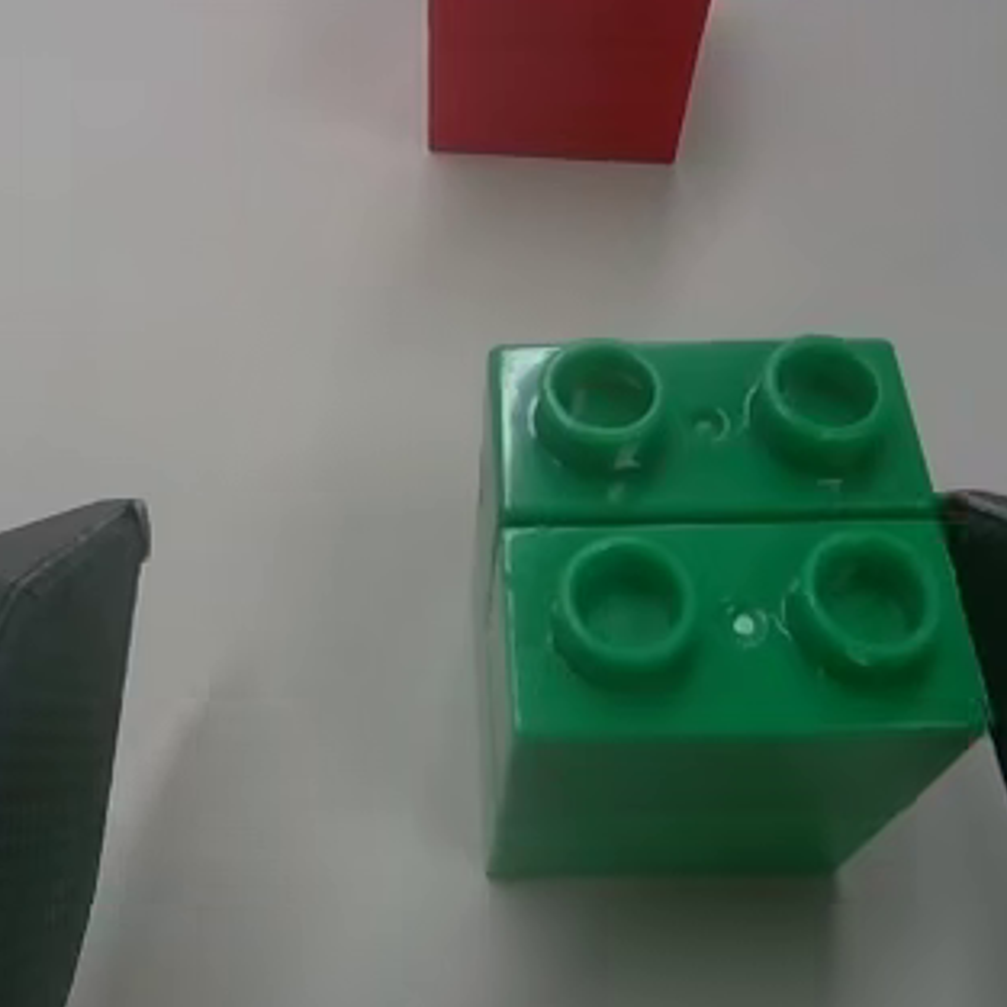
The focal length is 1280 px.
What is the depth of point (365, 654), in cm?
12.2
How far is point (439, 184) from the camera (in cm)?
16.0
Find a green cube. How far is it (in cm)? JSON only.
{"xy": [735, 674], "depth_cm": 8.4}
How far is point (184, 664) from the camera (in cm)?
12.3
